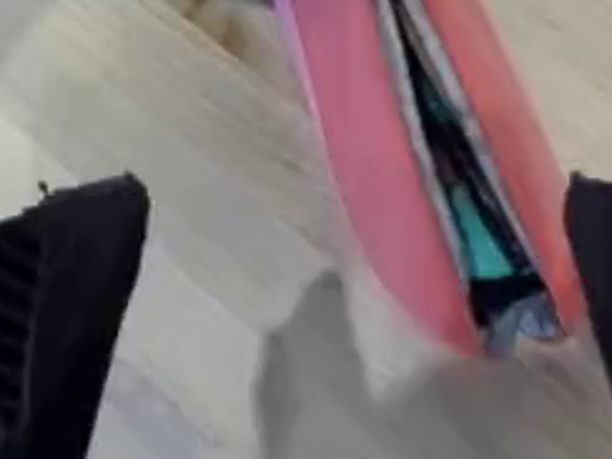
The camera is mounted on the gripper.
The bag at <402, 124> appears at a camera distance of 0.33 metres.
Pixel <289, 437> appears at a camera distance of 0.41 metres.
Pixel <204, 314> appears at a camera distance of 0.42 metres.
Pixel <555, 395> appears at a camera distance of 0.39 metres.
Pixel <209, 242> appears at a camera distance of 0.42 metres.
